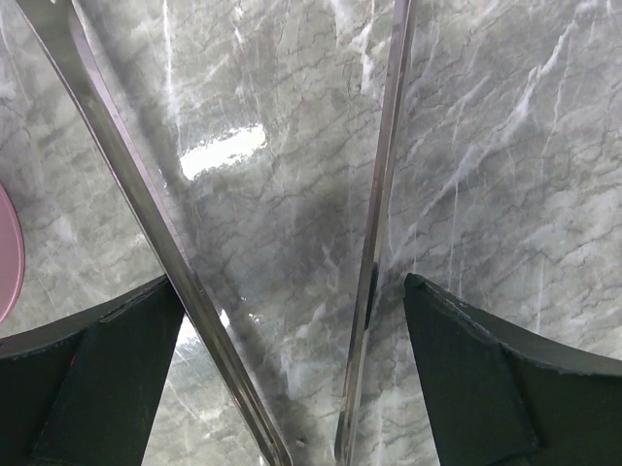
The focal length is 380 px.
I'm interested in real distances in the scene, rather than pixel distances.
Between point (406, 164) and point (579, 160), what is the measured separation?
6.5cm

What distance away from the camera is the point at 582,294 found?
0.154 metres

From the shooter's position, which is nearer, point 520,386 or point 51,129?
point 520,386

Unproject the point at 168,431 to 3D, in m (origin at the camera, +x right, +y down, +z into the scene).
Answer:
(-0.064, 0.089, 0.172)

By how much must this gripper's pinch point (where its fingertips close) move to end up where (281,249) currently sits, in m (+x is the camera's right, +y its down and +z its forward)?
(-0.005, -0.012, 0.001)

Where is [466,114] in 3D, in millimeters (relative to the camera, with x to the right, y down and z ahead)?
(57, -44, 137)

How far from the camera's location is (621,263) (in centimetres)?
15.1

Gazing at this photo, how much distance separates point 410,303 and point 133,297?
0.095 m

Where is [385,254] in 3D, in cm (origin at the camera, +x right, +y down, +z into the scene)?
(3.0, 0.8, 15.0)

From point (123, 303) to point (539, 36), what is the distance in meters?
0.161

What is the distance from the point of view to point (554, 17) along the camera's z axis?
129 millimetres

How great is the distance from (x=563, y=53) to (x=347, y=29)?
0.076 metres

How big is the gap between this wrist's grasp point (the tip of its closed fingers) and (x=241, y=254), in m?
0.023

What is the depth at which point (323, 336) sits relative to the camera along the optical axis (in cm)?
15.9

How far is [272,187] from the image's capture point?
14.4cm

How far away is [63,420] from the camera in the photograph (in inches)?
3.03

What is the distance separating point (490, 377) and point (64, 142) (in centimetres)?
15.7

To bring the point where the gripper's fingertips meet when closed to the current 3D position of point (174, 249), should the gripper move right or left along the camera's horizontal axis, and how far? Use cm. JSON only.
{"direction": "left", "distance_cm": 4.7}

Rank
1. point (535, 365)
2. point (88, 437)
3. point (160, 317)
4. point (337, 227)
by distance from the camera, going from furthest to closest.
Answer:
point (337, 227) → point (160, 317) → point (88, 437) → point (535, 365)

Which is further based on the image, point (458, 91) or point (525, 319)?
point (525, 319)

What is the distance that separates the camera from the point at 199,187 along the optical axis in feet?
0.474

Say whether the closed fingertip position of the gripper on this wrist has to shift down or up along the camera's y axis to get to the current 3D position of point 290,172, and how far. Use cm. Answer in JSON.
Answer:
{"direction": "up", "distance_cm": 4.1}

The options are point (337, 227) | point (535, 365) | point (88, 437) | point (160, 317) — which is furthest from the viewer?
point (337, 227)

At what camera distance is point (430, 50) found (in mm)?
132

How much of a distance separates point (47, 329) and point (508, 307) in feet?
0.520

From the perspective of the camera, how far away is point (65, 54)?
0.131m

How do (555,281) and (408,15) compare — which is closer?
(408,15)
